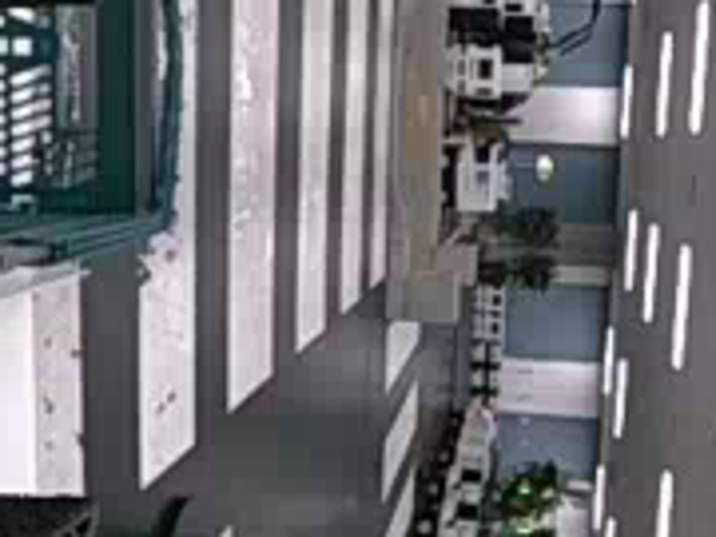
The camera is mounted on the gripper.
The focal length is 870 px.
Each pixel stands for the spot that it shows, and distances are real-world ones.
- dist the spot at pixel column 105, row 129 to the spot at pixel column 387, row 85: 19.0 ft
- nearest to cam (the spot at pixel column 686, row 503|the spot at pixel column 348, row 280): the spot at pixel column 348, row 280
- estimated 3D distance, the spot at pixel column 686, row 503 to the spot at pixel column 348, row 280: 14.2 ft
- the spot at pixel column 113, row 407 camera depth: 7.9 ft
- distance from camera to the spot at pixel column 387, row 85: 20.1 ft
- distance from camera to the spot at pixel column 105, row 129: 1.6 ft
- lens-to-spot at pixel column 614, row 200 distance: 43.9 ft
